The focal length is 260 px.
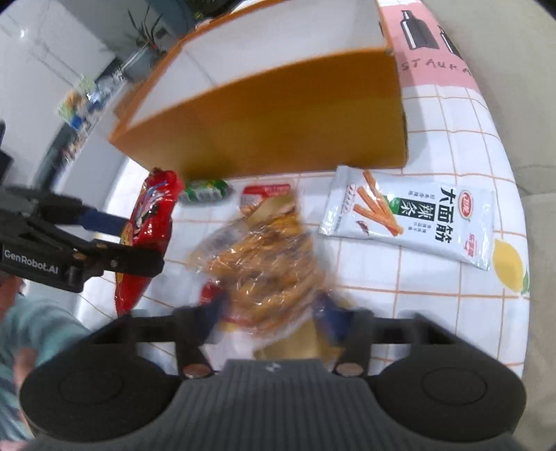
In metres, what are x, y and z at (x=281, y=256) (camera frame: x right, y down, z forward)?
(0.004, 0.012, 0.144)

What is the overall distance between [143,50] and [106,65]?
0.480 meters

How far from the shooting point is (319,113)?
0.537 ft

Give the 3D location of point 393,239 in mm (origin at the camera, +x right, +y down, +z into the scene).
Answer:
(86, 4, 174)

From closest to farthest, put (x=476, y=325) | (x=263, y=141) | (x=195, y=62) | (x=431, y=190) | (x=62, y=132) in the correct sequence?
(x=476, y=325) → (x=431, y=190) → (x=263, y=141) → (x=195, y=62) → (x=62, y=132)

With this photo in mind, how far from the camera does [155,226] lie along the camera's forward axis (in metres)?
0.156

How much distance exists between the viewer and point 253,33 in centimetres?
28.4

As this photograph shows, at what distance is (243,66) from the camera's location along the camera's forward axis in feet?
1.133

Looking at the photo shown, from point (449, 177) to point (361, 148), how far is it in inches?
3.12

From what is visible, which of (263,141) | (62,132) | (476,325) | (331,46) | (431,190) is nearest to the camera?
(476,325)

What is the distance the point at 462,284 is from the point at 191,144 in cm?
25.6

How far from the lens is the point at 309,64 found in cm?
12.7

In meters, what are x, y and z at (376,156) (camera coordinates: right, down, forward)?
(0.082, -0.063, 0.193)

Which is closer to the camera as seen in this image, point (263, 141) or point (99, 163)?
point (263, 141)

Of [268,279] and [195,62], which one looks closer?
[268,279]

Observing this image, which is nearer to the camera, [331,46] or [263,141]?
[263,141]

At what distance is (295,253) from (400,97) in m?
0.118

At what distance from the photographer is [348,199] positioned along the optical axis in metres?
0.200

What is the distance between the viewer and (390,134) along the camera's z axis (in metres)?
0.165

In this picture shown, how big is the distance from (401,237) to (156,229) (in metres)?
0.167

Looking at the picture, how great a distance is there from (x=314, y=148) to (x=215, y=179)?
0.385ft

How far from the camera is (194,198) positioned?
0.281m

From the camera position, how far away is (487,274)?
0.137 metres
